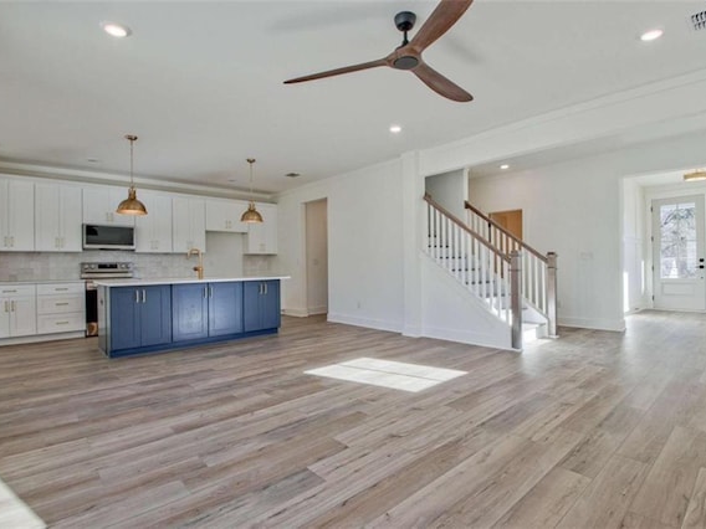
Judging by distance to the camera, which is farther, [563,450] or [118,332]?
[118,332]

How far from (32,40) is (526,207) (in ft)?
23.3

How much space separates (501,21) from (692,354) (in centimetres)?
435

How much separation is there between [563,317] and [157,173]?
768 centimetres

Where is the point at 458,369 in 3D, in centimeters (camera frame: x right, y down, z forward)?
(109, 108, 385)

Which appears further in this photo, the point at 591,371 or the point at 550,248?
the point at 550,248

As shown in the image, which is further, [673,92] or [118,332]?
[118,332]

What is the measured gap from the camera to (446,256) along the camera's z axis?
5824 millimetres

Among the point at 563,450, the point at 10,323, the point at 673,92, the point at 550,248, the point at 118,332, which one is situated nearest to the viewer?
the point at 563,450

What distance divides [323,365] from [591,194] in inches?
211

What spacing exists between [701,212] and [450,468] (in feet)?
30.0

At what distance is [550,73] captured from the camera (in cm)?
335

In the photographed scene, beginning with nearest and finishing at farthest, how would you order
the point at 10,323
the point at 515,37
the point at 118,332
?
the point at 515,37
the point at 118,332
the point at 10,323

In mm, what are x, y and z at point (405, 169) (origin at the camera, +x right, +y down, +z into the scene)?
(836, -1484, 5883)

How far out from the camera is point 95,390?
137 inches

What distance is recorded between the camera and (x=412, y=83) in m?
3.52

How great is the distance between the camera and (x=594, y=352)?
4504mm

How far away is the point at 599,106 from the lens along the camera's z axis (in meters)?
3.84

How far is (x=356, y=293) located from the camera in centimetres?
693

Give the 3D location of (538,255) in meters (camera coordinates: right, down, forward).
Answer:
(2.82, -0.14, 5.61)

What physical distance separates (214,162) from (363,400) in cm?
486

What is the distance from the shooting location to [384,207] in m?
6.35

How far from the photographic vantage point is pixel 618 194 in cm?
592
